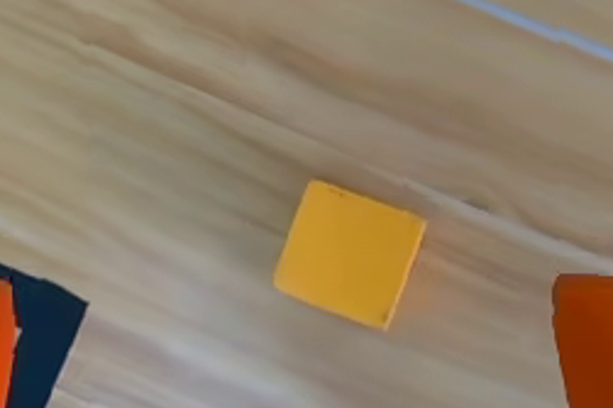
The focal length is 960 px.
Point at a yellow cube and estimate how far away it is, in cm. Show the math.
Pixel: (350, 252)
Edges: (290, 232), (409, 277)
Size in the image = √((409 − 290)² + (277 − 232)²) = 127 px
True size ≈ 4.1 cm
Distance = focal length × true size ÷ size in the image = 960 × 4.1 ÷ 127 = 31.0 cm
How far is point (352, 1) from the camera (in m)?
0.344
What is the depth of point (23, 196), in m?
0.358
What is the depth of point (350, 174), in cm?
34.6
